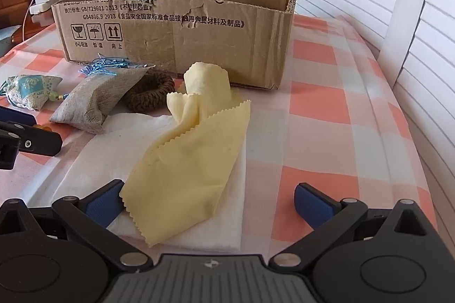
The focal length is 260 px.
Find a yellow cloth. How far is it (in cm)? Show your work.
Position in the image: (174, 187)
Endpoints: (154, 141), (228, 177)
Apparent size = √((228 - 154)² + (177 - 141)²) = 82 px
Actual size ≈ 4.7 cm
Distance from the camera = focal length × actual size / apparent size = 260 × 4.7 / 82 = 14.9 cm
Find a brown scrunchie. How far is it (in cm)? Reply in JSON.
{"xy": [149, 93], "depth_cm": 20.5}
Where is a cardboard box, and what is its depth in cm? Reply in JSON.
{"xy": [244, 36], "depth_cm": 19.9}
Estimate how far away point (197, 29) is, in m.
0.206
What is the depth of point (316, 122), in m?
0.200
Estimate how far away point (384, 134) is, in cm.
18.9
